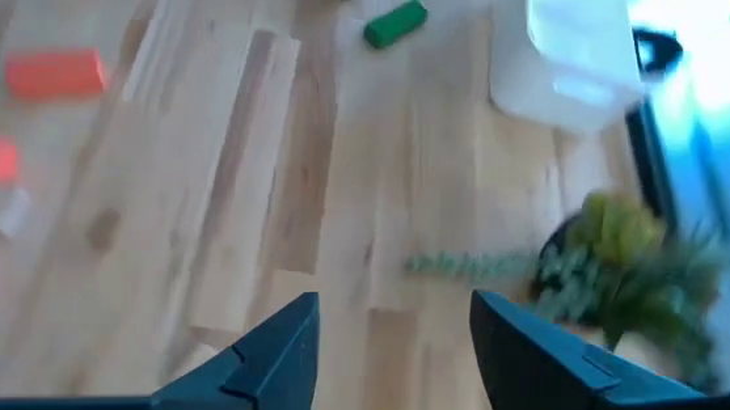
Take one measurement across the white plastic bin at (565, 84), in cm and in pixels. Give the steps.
Physical size ≈ 14.4 cm
Edge pixels: (490, 66), (636, 66)
Size in pixels = 636 - 490 = 146 px
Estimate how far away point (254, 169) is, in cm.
34.8
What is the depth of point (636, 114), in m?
0.469
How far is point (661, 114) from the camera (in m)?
0.491
